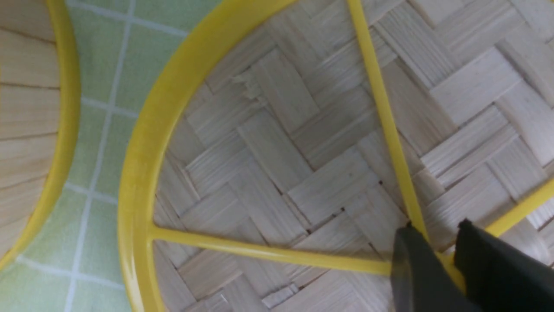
Q: What's the depth of pixel x=431, y=143 in this frame, in m?
A: Approx. 0.142 m.
Q: Tell me how far into the scene pixel x=39, y=184 sits, measured from the camera. (in m)
A: Approx. 0.172 m.
Q: How far away from the viewer does pixel x=134, y=95 sit, in m?
A: Approx. 0.191 m.
Q: Give me the depth of pixel x=19, y=250. (in m)
A: Approx. 0.190 m.
Q: How far away from the viewer does pixel x=92, y=75 sit, in m?
A: Approx. 0.190 m.
Q: Distance of pixel x=298, y=239 from the lens, in m?
A: Approx. 0.151 m.
Q: Can you tell how far pixel x=256, y=91 is from the camera, in m?
A: Approx. 0.152 m.
